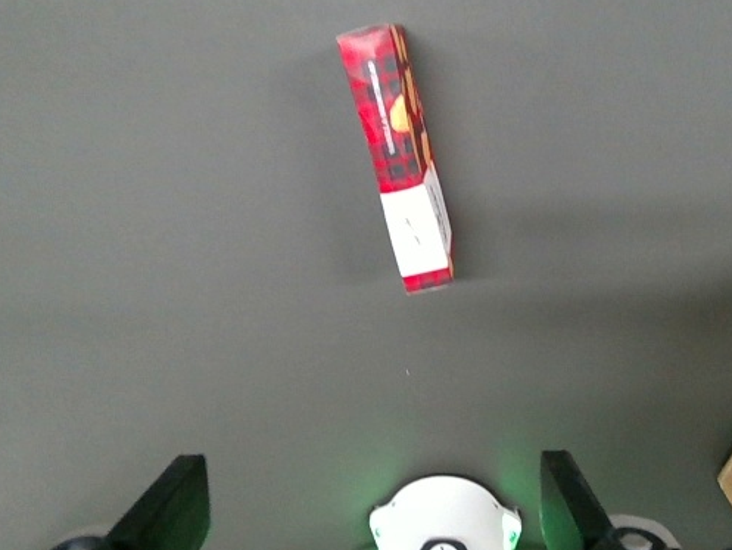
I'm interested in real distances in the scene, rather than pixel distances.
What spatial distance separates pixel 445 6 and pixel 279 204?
0.797 ft

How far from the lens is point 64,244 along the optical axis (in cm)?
63.3

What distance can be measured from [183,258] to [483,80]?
0.357m

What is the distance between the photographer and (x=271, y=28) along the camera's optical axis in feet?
1.700

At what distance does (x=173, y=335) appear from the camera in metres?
0.661

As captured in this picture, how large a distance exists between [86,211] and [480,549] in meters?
0.555

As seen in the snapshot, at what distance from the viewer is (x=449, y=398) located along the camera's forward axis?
64.5cm

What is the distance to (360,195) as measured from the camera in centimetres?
56.7

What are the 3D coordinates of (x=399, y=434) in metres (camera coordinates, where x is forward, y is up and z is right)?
(0.674, -0.188, 0.041)

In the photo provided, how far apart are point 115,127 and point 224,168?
0.365 ft

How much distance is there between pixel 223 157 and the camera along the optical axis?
571mm

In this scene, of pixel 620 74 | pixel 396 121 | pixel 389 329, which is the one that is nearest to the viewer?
pixel 396 121

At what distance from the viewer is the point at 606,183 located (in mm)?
528

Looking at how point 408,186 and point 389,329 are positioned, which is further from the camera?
point 389,329

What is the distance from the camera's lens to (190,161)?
57.8cm

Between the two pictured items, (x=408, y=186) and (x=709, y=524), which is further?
(x=709, y=524)

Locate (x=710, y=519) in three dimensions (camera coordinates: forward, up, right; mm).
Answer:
(663, -299, 421)

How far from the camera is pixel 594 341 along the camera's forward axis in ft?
1.948

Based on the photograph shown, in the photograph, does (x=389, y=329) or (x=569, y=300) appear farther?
(x=389, y=329)

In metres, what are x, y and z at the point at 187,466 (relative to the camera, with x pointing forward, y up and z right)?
(0.143, -0.047, -0.043)

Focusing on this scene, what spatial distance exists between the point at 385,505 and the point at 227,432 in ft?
0.704

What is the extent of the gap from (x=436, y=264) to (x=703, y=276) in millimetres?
290

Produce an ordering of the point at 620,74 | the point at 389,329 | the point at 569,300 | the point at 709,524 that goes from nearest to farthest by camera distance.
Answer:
the point at 620,74 < the point at 569,300 < the point at 389,329 < the point at 709,524
